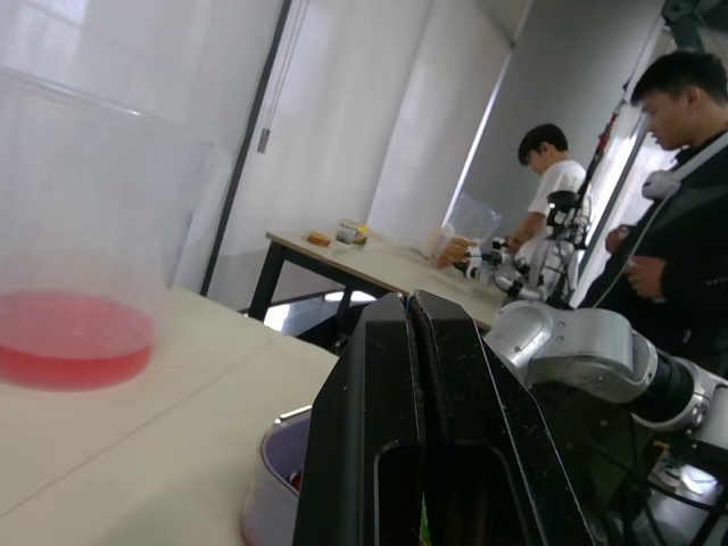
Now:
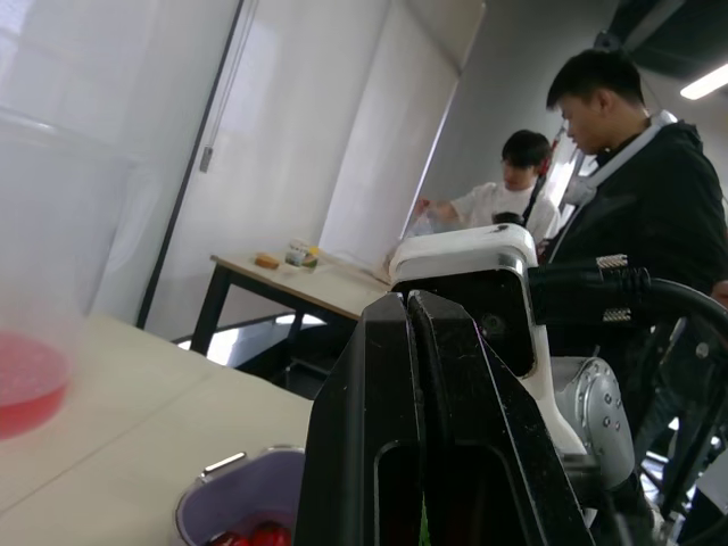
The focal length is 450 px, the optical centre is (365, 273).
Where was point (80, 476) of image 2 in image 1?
[172, 420]
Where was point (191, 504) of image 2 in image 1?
[272, 444]
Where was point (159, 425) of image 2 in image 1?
[233, 383]
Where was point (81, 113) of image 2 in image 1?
[151, 98]
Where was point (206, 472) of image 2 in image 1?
[281, 419]
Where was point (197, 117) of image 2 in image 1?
[253, 99]
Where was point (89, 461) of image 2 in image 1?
[178, 408]
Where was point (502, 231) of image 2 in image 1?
moved
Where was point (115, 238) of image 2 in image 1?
[195, 212]
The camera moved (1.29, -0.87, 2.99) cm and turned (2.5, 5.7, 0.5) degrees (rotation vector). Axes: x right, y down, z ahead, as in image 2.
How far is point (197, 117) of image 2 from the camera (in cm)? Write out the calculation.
In image 1: (253, 99)
Lens distortion: small
Without the rotation = (253, 99) rotated by (-2.5, -5.7, -0.5) degrees = (205, 118)
Parallax in x = 205 - 197 = 8 px, too small to triangulate
Depth by eye: about 123.1 cm
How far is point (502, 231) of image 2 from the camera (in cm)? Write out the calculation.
In image 1: it moved, so can't triangulate
Depth by eye: about 14.1 cm
